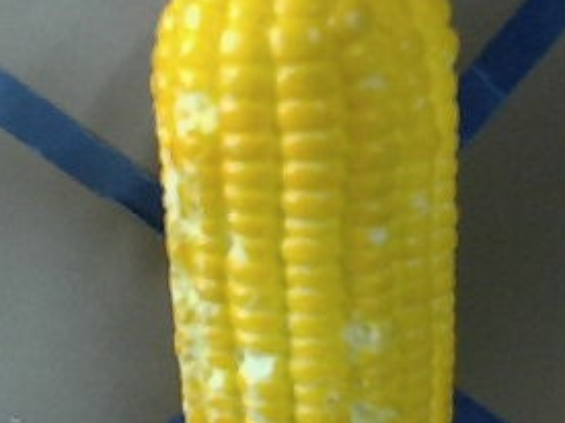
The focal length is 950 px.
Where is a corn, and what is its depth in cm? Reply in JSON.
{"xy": [305, 99], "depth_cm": 13.3}
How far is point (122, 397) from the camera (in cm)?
20.4
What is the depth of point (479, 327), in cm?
20.0
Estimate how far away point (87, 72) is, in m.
0.183
